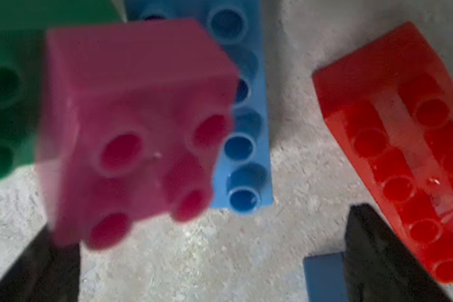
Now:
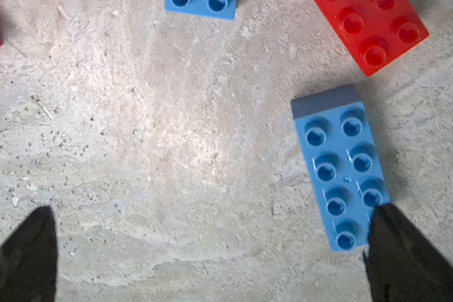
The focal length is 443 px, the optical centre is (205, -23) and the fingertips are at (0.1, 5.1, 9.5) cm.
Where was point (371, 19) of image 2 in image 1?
[449, 219]
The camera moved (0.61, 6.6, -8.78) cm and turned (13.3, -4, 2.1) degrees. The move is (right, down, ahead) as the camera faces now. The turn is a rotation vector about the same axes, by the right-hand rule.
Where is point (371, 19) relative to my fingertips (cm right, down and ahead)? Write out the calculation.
Match in image 1: (449, 219)
Lens distortion: small
Without the rotation = (449, 219) rotated by (-13.3, 4, -2.1) degrees = (554, 380)
Parallax in y = 380 − 19 = 361 px
Pixels from centre = 380 − (-23) = 403 px
Depth = (focal length × move down − pixels from centre × move ahead) ÷ parallax = (443 × 6.6 − 403 × (-8.78)) ÷ 361 = (2923.8 − (-3538.34)) ÷ 361 = 6462.14 ÷ 361 = 17.9 cm
Right of the camera = (x − centre x) × depth ÷ focal length = (371 − 205) × 17.9 ÷ 443 = 6.7 cm
Down from the camera = (y − centre y) × depth ÷ focal length = (19 − (-23)) × 17.9 ÷ 443 = 1.7 cm
From the fingertips = (right, down, depth) − fingertips = (6.7, 1.7, 17.9) − (0.1, 5.1, 9.5) = (6.6, -3.4, 8.4) cm
Between the fingers? no
